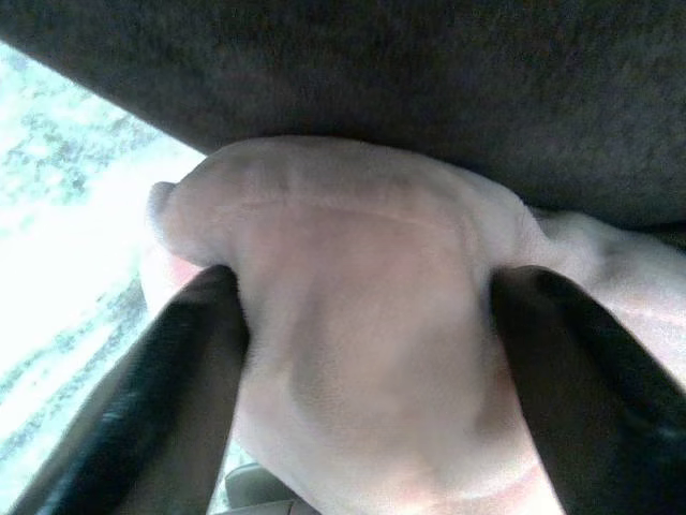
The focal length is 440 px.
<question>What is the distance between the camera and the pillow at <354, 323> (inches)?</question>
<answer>approx. 3.1 inches</answer>
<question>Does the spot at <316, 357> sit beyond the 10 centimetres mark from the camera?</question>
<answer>nope</answer>
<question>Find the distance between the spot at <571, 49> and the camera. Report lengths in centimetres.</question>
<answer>approx. 6.9 centimetres</answer>
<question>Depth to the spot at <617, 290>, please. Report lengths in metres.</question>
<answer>approx. 0.114 metres</answer>
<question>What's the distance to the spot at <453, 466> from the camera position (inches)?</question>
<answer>approx. 3.6 inches</answer>
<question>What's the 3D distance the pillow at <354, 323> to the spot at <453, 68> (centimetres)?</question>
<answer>approx. 4.9 centimetres</answer>
